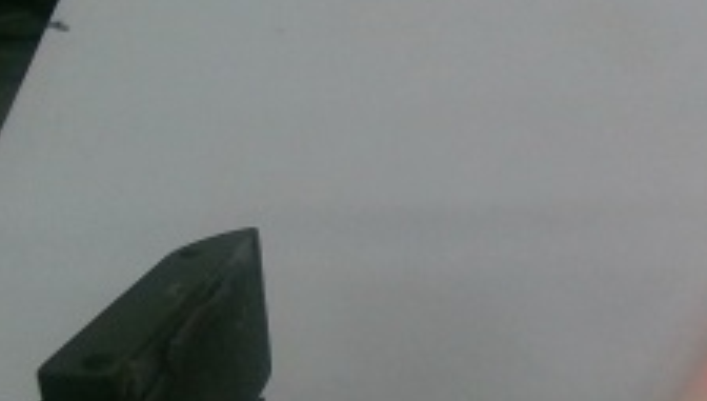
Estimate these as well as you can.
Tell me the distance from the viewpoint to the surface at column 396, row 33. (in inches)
9.7 in
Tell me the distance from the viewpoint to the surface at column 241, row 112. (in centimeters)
22.5 cm
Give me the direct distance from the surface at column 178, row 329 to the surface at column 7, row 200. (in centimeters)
15.4 cm
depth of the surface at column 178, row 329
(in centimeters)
7.6 cm
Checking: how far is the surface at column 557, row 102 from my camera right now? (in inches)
8.5 in
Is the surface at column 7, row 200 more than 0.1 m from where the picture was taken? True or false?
true
